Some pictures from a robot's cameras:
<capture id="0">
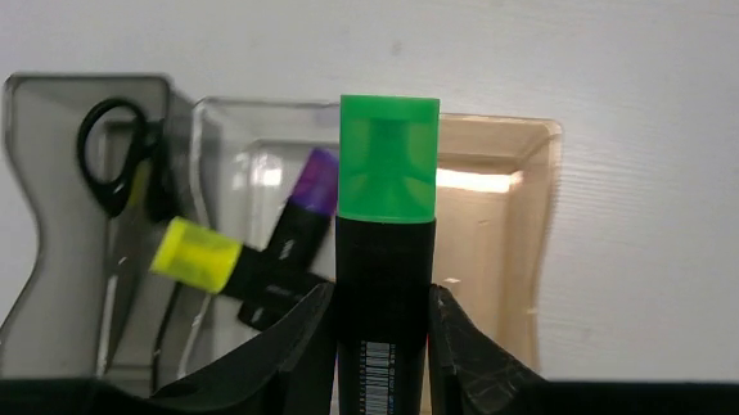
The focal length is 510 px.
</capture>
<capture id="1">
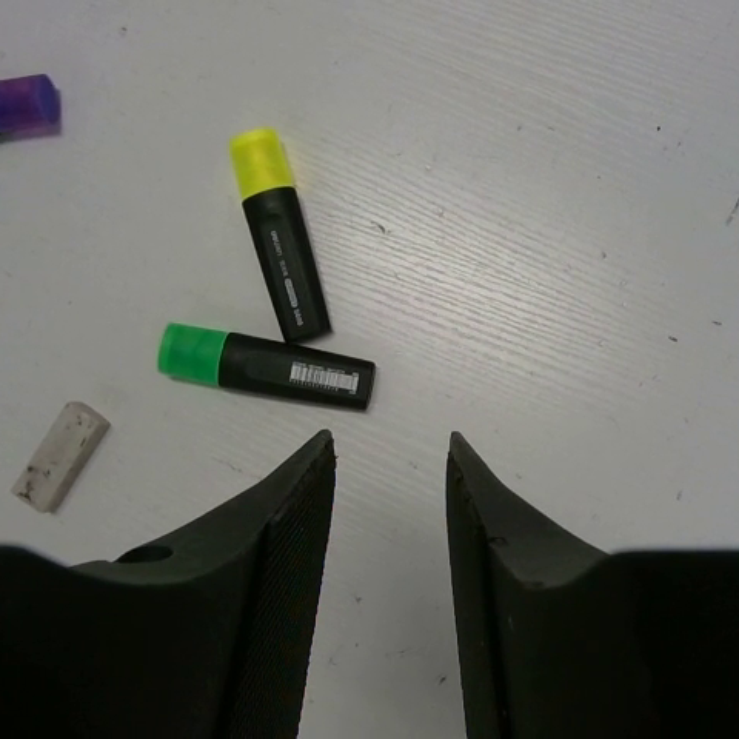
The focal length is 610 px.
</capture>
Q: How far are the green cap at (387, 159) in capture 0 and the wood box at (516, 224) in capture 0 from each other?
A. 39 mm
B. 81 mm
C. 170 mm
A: C
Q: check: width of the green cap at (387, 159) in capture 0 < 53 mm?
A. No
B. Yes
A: B
